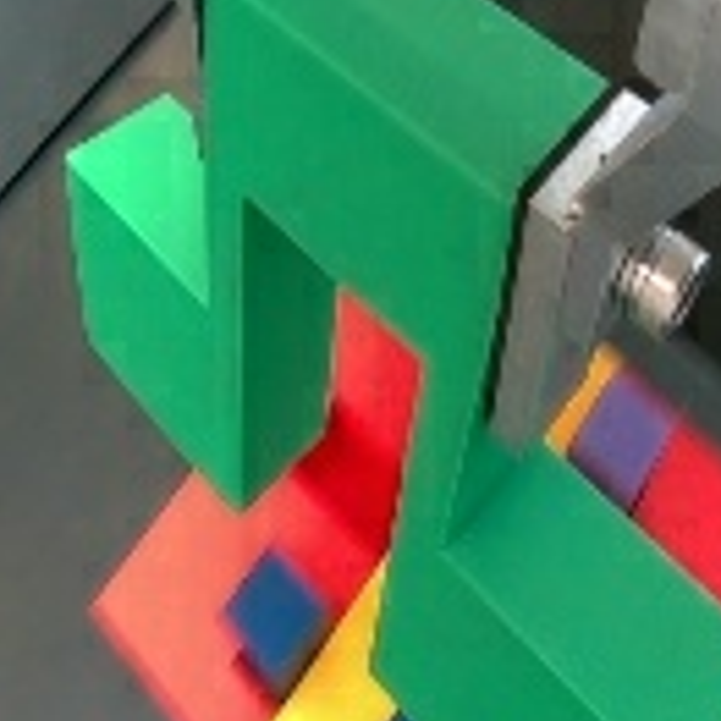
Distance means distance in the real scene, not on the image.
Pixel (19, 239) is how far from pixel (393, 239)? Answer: 44.9 cm
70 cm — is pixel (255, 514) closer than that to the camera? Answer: Yes
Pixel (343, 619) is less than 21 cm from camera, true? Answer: No
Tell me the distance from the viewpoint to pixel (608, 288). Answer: 11.1 cm
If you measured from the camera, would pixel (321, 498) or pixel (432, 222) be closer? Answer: Pixel (432, 222)
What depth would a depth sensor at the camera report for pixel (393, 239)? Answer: 12.9 cm
